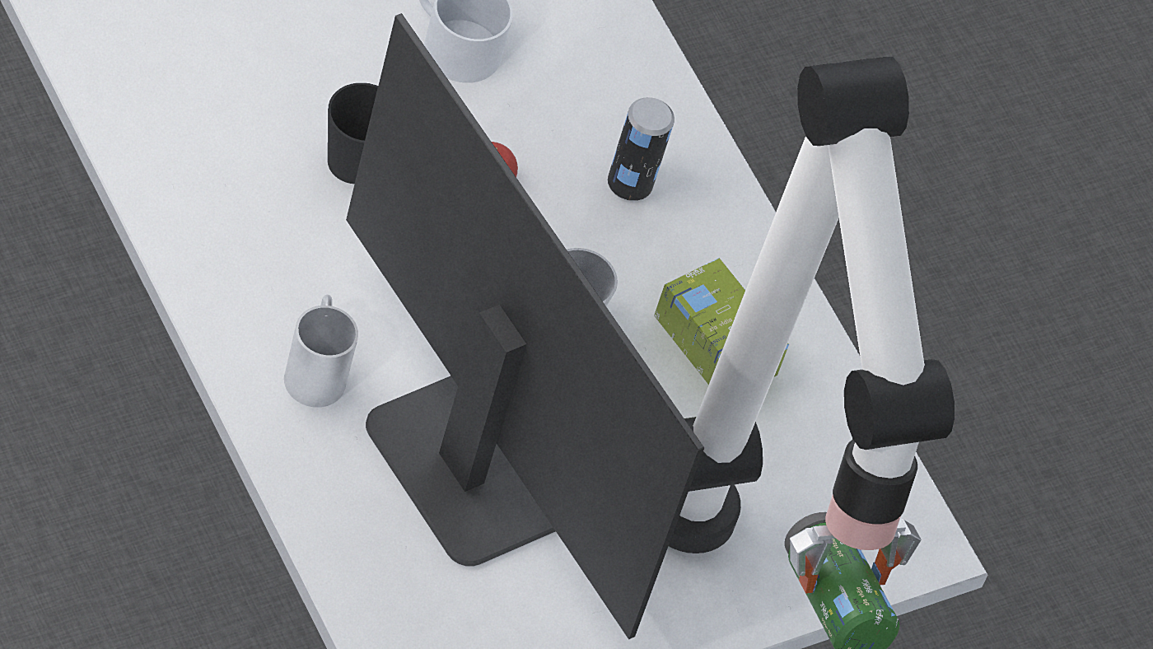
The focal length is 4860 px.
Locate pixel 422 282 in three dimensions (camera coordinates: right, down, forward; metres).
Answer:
(-0.166, -0.046, 5.219)

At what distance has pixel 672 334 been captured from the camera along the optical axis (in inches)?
213.57

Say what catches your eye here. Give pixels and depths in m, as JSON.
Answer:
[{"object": "monitor", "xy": [511, 355], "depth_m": 5.046}, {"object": "mug", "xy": [320, 355], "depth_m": 5.214}]

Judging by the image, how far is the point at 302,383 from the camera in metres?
5.26

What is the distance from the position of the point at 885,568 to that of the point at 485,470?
1.839 ft

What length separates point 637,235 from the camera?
216.63 inches

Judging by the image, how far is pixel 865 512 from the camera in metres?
4.76

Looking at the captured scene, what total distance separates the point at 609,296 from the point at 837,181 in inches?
28.29

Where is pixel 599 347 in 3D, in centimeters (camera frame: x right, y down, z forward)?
(2.3, 2.3, 490.4)

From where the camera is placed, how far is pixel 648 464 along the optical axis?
4.90m

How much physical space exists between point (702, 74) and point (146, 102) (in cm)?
139.3

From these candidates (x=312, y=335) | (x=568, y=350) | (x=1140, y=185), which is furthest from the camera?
(x=1140, y=185)

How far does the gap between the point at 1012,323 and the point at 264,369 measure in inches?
61.40

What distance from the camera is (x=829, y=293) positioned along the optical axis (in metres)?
6.53

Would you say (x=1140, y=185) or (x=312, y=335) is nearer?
(x=312, y=335)

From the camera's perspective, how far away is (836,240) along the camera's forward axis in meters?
6.59

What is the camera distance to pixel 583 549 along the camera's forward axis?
16.760ft

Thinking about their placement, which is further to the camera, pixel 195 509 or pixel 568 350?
pixel 195 509
